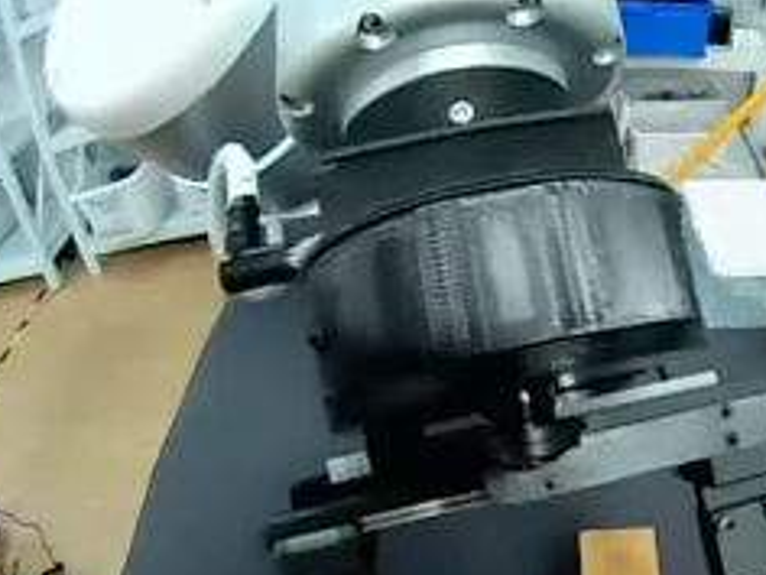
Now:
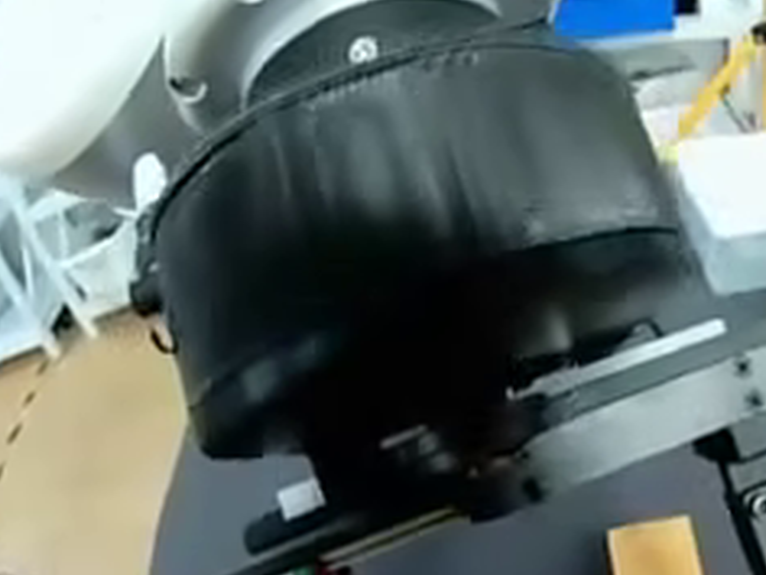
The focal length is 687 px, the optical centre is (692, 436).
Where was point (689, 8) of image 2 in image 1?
[721, 37]
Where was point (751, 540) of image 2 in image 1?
[713, 551]
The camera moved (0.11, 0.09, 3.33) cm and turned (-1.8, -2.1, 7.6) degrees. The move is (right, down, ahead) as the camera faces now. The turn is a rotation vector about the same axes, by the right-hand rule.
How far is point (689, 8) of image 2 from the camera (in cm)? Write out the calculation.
Match in image 1: (721, 37)
Lens distortion: too large to triangulate
Depth by eye ≈ 155.4 cm
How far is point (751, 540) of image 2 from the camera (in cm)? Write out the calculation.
Match in image 1: (713, 551)
Lens distortion: small
With the camera's turn undone = (713, 551) rotated by (1.8, 2.1, -7.6) degrees = (752, 524)
Shift in y = 524 - 540 = -16 px
Pixels from centre = 524 - 436 = 88 px
Depth = (focal length · move down - pixels from centre · move ahead) / shift = (687 · 0.09 - 88 · 3.33) / (-16) = (61.83 - 293.04) / (-16) = -231.21 / (-16) = 14.5 cm
